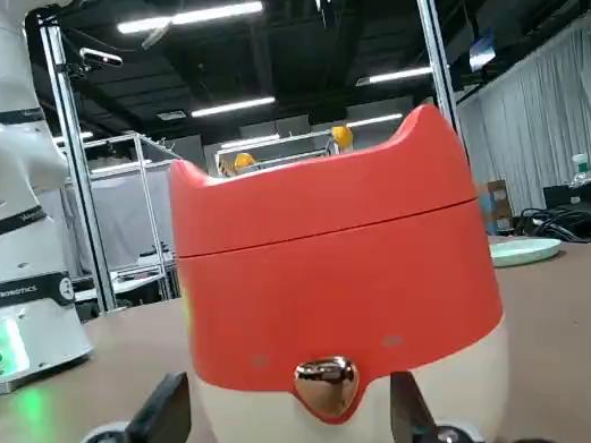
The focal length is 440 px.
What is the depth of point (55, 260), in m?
0.68
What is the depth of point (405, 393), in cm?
12.5
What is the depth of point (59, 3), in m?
0.80
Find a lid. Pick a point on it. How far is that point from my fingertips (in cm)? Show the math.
Where the fingertips would meet: pixel (292, 382), depth ≈ 15.6 cm
Lid: pixel (412, 175), depth ≈ 18.1 cm
Forward = object depth - fingertip depth = 18.1 - 15.6 = 2.5 cm
Right of the fingertips ≈ 4.8 cm
Down from the fingertips ≈ -7.7 cm
Total distance = sqrt(forward^2 + right^2 + down^2) = sqrt(2.5^2 + 4.8^2 + (-7.7)^2) = 9.4 cm
